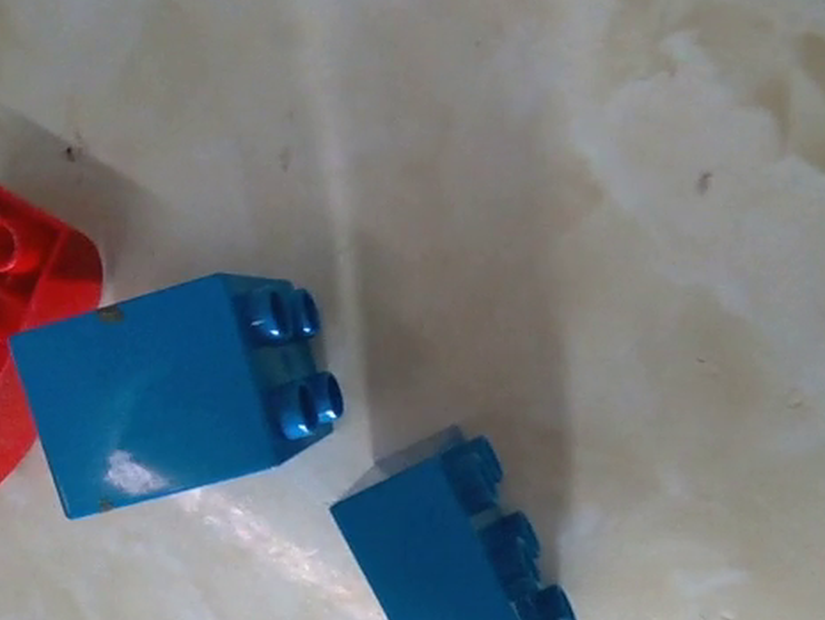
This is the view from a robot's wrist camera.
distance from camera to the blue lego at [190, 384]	110 millimetres.
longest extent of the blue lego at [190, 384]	47 millimetres.
